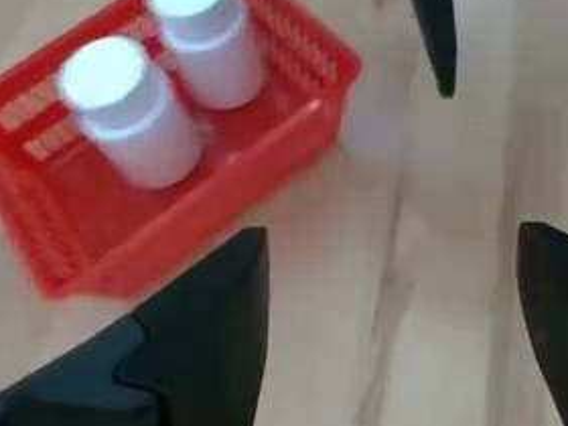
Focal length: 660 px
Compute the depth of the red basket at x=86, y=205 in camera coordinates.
31.4 cm
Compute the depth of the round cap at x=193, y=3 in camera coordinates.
27.9 cm
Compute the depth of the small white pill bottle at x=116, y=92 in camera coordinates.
25.9 cm
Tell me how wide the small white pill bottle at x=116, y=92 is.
3.9 cm
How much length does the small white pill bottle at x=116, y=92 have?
7.3 cm
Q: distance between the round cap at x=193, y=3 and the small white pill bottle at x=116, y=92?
5.1 cm
